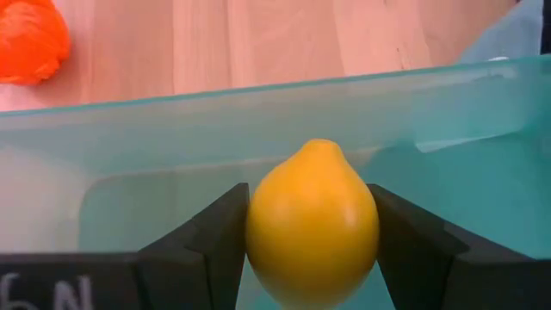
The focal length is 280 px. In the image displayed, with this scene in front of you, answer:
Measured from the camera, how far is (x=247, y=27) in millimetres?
162

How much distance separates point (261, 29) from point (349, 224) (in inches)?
4.98

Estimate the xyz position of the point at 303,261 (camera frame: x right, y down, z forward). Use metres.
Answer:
(0.008, 0.030, 0.078)

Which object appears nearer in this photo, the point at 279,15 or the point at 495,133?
the point at 495,133

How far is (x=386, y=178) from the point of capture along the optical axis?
0.453 ft

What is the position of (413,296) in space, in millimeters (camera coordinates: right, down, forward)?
(36, 37, 71)

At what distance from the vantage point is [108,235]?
13.9 cm

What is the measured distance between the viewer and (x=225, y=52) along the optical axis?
0.162 metres

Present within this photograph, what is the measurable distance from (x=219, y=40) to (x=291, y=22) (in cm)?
4.3

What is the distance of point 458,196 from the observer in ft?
0.440

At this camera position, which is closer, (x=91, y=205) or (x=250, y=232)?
(x=250, y=232)

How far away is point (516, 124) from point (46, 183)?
0.789 feet

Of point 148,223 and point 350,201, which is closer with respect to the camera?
point 350,201

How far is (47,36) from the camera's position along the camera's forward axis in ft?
0.451

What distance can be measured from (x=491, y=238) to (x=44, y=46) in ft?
0.769

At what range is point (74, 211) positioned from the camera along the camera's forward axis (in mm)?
145

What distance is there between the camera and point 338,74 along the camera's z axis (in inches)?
6.14

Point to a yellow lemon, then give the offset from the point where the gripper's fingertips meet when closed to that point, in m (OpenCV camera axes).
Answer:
(312, 226), offset (0.000, 0.002, -0.031)
